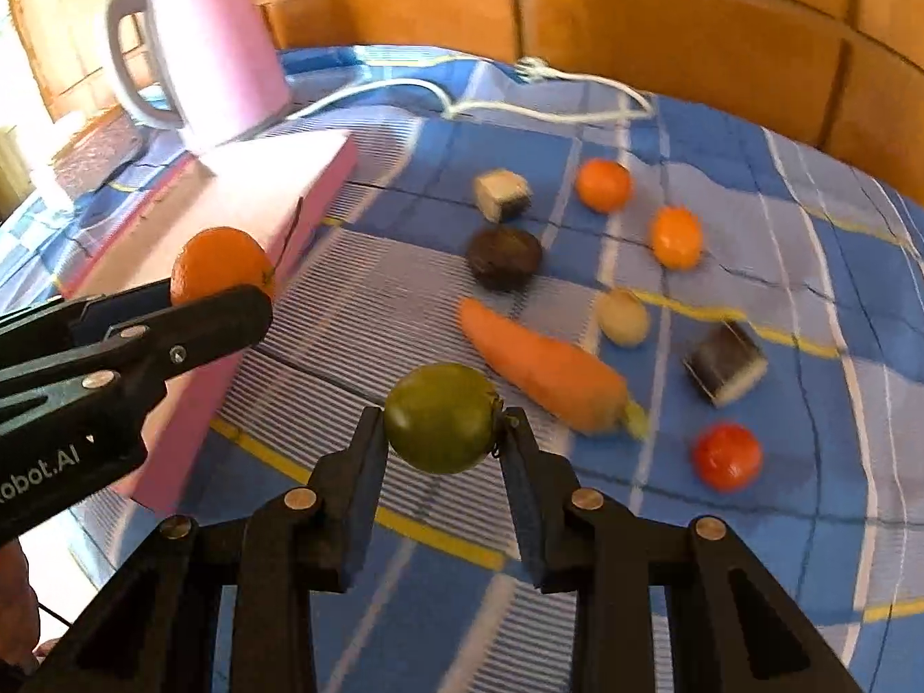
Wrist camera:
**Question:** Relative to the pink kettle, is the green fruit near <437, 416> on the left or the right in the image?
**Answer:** Right.

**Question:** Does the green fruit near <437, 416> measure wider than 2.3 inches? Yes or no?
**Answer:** No.

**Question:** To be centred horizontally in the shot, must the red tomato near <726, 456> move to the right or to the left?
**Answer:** Left.

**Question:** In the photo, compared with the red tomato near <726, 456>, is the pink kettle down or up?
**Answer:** Up.

